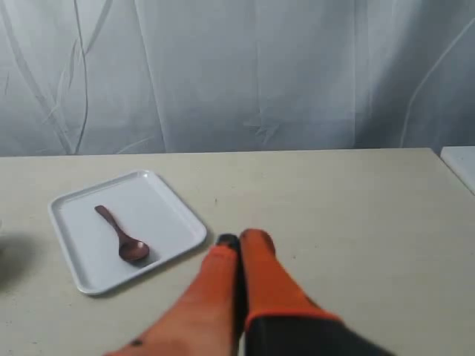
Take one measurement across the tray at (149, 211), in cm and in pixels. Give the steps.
Actual span ~ 19.7 cm
Opposite edges: (63, 253), (178, 198)
Span in the image = sqrt((178 - 63)**2 + (253 - 198)**2) = 127 px
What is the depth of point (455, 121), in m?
0.845
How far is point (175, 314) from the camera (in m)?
0.073
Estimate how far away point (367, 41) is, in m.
0.761
